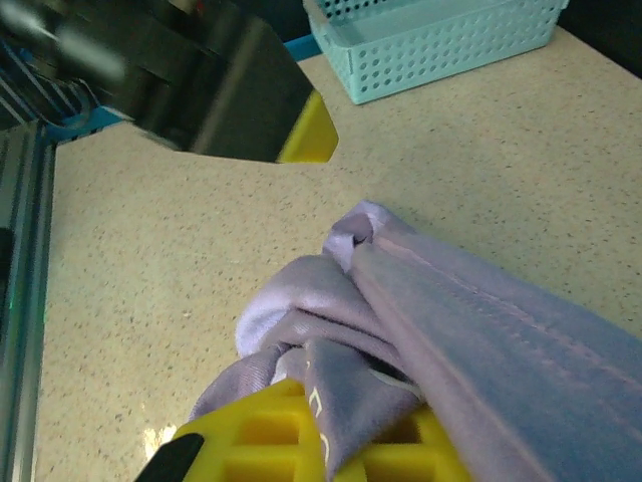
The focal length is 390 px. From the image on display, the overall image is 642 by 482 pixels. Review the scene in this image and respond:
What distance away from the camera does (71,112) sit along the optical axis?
1.948 feet

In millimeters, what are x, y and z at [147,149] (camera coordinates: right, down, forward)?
(-227, -125, 507)

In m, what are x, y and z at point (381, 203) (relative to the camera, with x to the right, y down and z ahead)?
(0.061, -0.043, 0.405)

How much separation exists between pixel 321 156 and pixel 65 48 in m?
0.115

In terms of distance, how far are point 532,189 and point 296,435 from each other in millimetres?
392

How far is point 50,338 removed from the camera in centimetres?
37.2

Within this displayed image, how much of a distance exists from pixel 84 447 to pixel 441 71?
536 millimetres

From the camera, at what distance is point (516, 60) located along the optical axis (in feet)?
1.635

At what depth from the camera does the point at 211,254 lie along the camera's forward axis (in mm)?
400

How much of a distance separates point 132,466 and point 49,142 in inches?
19.27

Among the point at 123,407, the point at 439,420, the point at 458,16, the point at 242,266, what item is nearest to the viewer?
the point at 439,420

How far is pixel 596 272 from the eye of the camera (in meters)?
0.332

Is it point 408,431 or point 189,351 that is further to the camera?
point 189,351

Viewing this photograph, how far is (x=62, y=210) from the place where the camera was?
0.468 m

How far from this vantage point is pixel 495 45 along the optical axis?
1.562 ft

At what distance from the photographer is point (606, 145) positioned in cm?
40.4

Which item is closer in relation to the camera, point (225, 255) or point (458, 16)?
point (225, 255)

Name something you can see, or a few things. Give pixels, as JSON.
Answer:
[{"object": "t-shirt", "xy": [451, 321]}]
